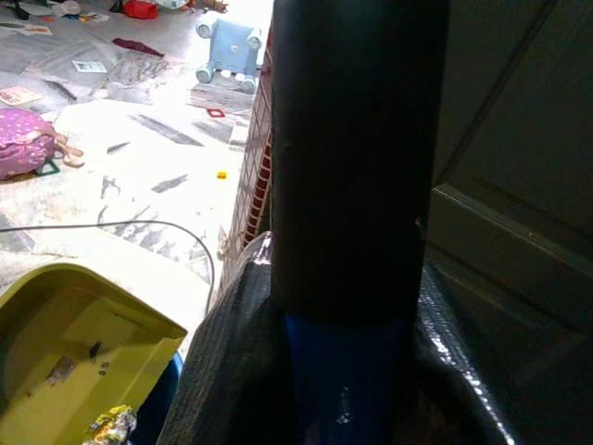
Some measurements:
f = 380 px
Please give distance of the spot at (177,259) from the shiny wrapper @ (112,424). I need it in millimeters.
572 mm.
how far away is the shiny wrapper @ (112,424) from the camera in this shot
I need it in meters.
0.525 m.
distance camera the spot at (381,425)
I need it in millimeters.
64 mm.
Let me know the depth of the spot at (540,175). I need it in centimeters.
43.1 cm.
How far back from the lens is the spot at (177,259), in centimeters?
106.5 cm.
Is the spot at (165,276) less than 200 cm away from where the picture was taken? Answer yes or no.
Yes.
